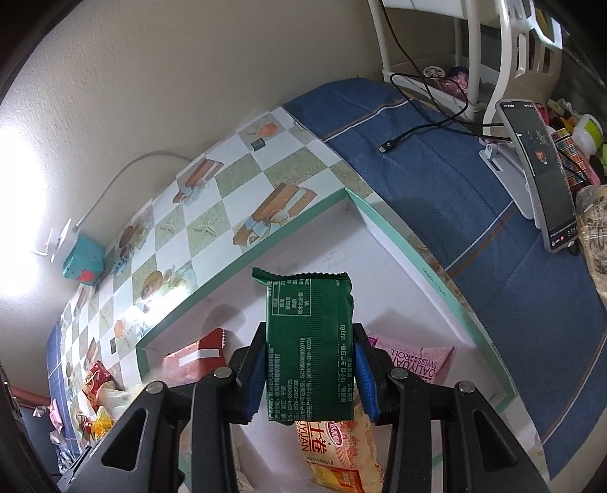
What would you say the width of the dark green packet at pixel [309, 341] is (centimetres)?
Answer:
3.8 cm.
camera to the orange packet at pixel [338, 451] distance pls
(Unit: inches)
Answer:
4.1 in.
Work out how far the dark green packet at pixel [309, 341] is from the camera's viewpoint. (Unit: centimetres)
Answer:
9.7 cm.
